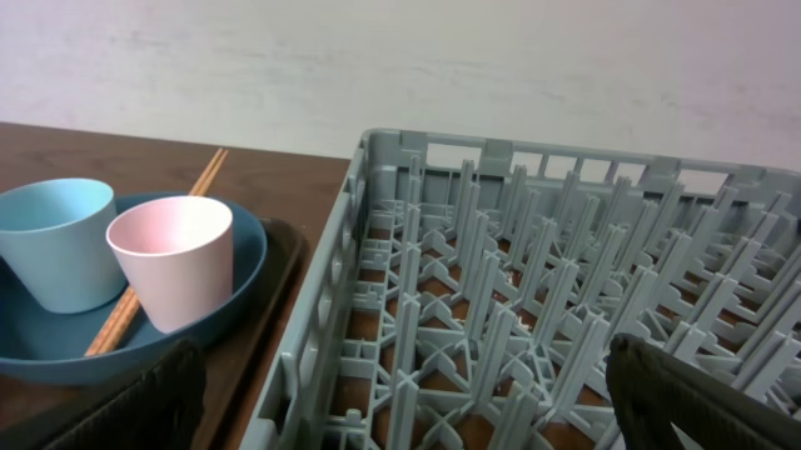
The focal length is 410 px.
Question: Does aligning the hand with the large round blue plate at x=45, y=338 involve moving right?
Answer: No

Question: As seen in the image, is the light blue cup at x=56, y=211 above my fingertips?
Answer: Yes.

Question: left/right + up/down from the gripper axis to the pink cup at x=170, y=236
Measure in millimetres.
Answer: The in-plane displacement from the gripper axis to the pink cup at x=170, y=236 amounts to 171 millimetres left and 64 millimetres down.

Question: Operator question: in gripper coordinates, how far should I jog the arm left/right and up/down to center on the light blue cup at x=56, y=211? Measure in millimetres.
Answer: To center the light blue cup at x=56, y=211 on the tool axis, the gripper moves 258 millimetres left and 47 millimetres down.

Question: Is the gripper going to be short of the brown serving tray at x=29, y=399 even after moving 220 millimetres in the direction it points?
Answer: No

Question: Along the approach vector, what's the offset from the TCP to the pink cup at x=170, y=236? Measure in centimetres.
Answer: The forward offset of the pink cup at x=170, y=236 from the gripper's fingertips along the gripper's axis is 19.9 centimetres.

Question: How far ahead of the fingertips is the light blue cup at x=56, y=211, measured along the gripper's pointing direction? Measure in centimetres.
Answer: In the pointing direction, the distance still to close between the jaws and the light blue cup at x=56, y=211 is 20.6 centimetres.

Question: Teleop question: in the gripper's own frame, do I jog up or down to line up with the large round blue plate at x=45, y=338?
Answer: In the gripper's own frame, pointing straight at the large round blue plate at x=45, y=338 requires the gripper to move down.

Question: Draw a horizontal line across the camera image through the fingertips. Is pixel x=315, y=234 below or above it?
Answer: Pixel x=315, y=234 appears above the fingertips in the camera image.

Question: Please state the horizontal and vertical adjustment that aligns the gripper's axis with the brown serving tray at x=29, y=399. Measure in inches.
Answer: To line the gripper up with the brown serving tray at x=29, y=399 in its own frame, it should move 9.0 inches left and 5.2 inches down.

